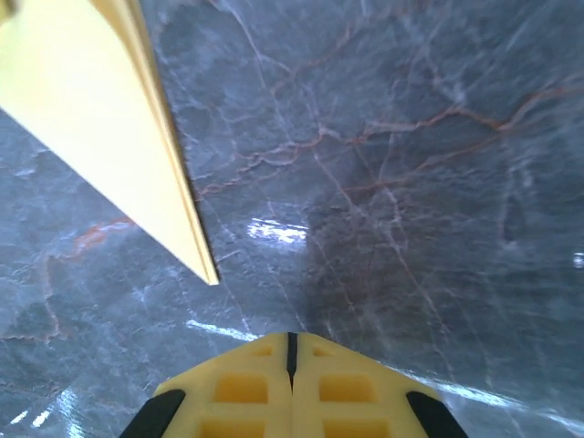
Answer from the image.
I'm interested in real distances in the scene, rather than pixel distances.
> What's the straight distance from pixel (127, 326) over to pixel (373, 230)?
105mm
> Report the depth value at pixel (127, 326).
134mm
> How far does the camera sit from pixel (67, 356)?
164mm
> quick q: pixel (74, 415) farther from cam than pixel (186, 133)? Reply YES or NO.
YES
> What depth would a depth sensor at the camera report for pixel (373, 230)?
79mm
> For this image, determine the depth of pixel (305, 114).
75mm
> How far from the camera would you say pixel (139, 375) is?
145mm
> distance from pixel (305, 114) to pixel (74, 415)?
209mm
